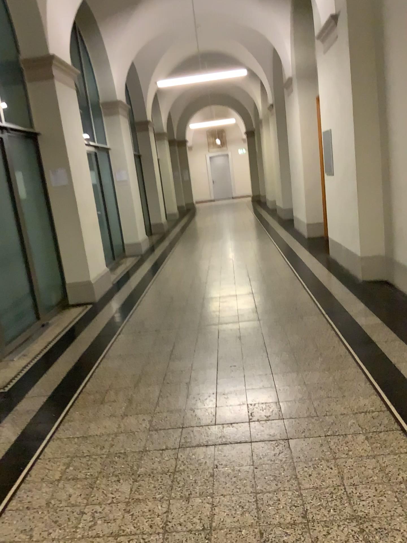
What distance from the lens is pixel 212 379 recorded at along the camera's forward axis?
327 centimetres

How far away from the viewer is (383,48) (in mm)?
4523

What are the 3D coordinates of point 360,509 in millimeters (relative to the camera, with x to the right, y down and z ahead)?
(665, 1026, 1902)

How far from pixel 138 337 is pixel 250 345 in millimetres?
1163

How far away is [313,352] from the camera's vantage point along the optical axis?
3506 millimetres

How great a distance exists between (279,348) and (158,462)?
5.23 feet

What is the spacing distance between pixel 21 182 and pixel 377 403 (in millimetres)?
4139

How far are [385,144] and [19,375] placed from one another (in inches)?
167

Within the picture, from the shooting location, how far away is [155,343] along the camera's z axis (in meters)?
4.12

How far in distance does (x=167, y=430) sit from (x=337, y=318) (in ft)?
7.01

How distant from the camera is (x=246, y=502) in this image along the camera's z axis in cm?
202

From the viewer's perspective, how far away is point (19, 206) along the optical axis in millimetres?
4883

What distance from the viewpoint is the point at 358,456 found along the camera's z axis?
88.0 inches

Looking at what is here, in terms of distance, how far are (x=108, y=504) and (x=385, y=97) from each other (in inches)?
175

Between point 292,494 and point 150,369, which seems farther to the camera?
point 150,369

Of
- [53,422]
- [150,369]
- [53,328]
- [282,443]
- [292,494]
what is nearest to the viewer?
[292,494]

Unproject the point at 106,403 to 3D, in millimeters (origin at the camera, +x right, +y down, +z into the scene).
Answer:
(-662, 942, 3094)

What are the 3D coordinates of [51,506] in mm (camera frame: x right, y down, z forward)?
(-720, 1145, 2141)

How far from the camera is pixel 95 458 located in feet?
8.14

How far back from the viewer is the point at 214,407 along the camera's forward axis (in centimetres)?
288

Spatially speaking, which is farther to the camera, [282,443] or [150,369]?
[150,369]

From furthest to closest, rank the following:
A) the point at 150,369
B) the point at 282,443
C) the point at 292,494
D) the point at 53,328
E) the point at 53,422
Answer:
the point at 53,328 > the point at 150,369 > the point at 53,422 > the point at 282,443 > the point at 292,494
